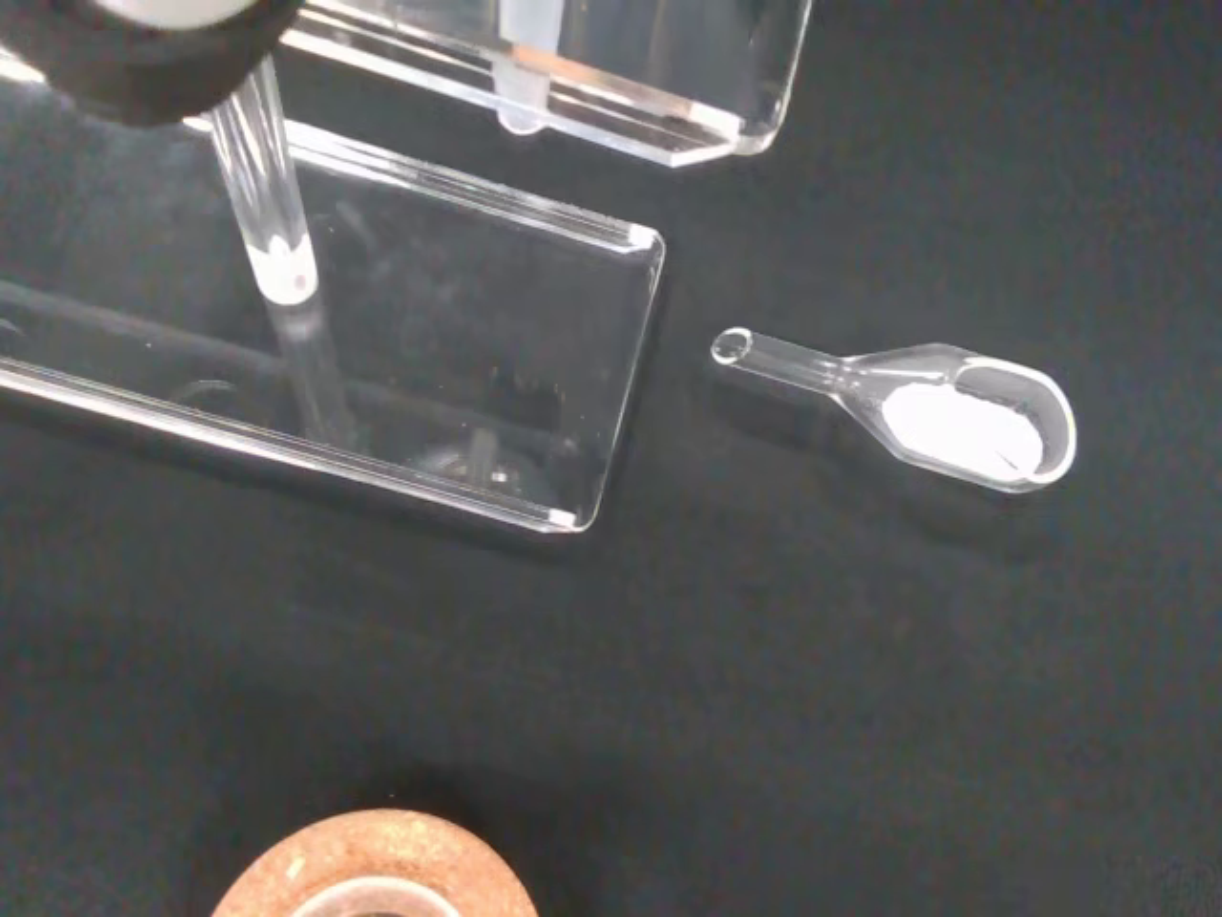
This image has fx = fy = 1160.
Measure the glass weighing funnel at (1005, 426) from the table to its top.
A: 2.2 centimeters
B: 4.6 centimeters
A: 2.2 centimeters
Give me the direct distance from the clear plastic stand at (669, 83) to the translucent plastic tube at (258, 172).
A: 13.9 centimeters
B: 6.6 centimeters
A: 13.9 centimeters
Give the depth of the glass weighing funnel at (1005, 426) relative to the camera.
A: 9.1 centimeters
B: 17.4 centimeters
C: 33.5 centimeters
C: 33.5 centimeters
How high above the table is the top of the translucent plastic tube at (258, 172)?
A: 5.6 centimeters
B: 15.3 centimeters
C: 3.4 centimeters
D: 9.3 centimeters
D: 9.3 centimeters
